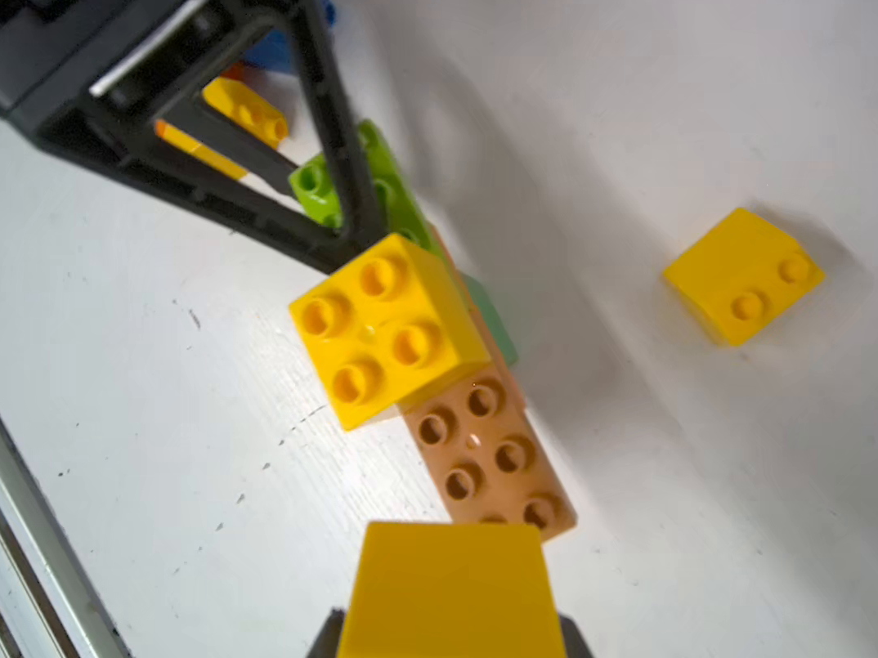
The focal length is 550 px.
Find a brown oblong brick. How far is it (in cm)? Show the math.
Pixel: (486, 454)
Endpoints: (426, 465), (526, 417)
Size in pixels = √((526 − 426)² + (465 − 417)²) = 111 px
Real size ≈ 2.8 cm
Depth = focal length × real size / size in pixels = 550 × 2.8 / 111 = 13.9 cm
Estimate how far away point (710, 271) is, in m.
0.176
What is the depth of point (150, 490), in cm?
25.3
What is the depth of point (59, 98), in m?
0.102
